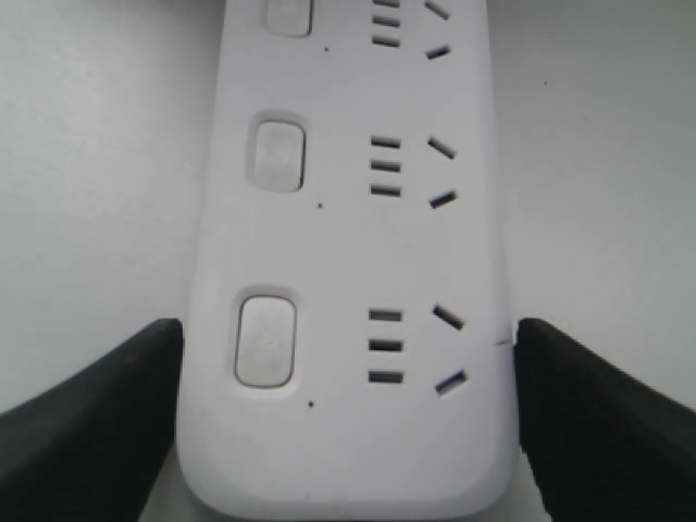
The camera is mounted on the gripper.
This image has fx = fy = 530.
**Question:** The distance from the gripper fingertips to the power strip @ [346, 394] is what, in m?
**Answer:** 0.012 meters

